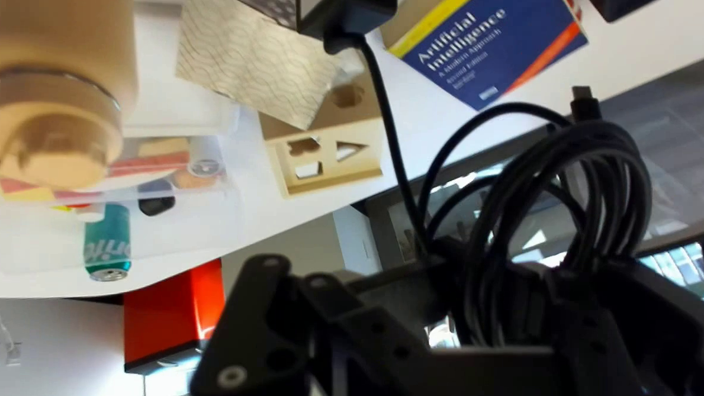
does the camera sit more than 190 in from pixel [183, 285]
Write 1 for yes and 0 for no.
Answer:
0
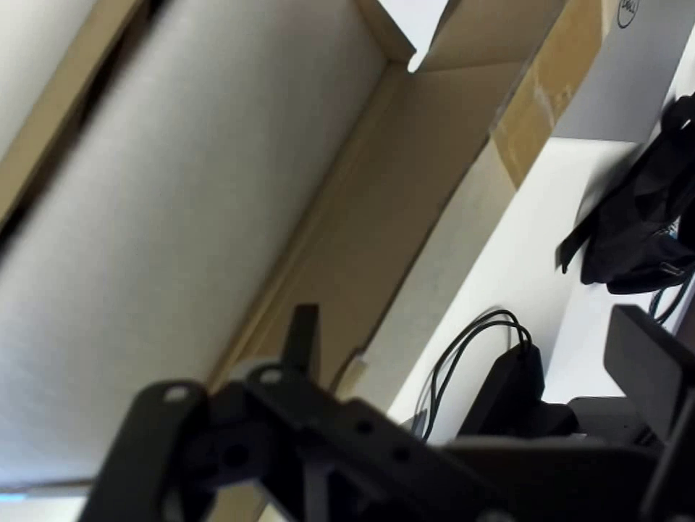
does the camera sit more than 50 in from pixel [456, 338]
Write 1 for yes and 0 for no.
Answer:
0
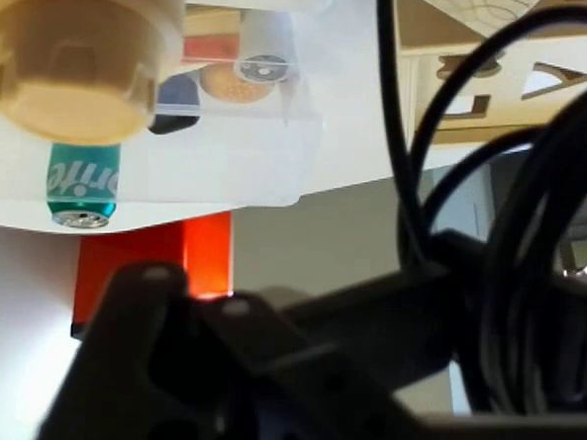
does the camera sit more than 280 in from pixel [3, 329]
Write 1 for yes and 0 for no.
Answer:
0
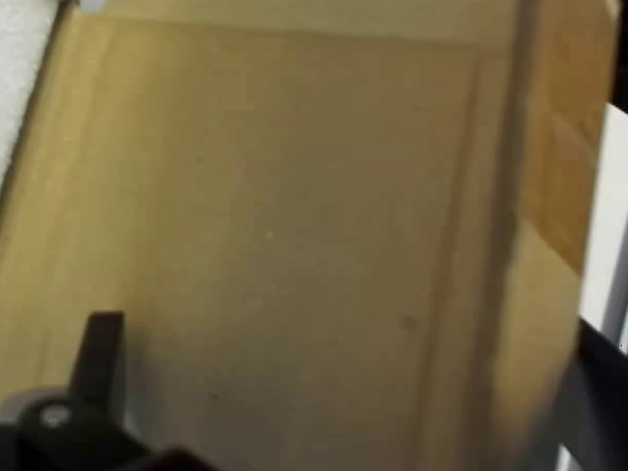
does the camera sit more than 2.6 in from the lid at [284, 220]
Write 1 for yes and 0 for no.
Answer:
1
